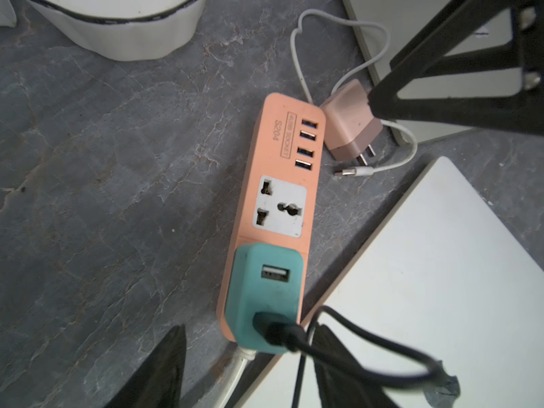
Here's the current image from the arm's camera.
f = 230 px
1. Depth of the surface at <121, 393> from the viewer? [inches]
2.2 inches
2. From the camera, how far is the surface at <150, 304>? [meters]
0.144 meters
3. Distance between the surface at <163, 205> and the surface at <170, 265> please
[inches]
1.6 inches
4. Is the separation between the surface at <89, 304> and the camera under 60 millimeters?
nope
